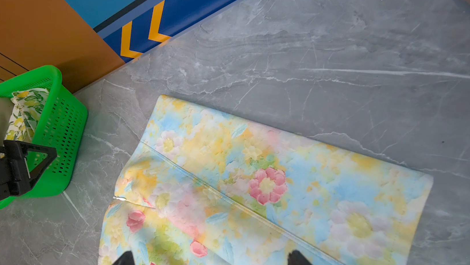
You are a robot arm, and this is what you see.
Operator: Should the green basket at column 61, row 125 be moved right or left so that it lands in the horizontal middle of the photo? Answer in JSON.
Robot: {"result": "right"}
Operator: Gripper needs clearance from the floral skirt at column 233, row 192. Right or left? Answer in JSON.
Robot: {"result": "left"}
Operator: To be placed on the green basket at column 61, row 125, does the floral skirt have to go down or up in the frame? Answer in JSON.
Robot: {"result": "up"}
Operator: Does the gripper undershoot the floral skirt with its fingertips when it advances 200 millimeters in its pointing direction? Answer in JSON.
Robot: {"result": false}
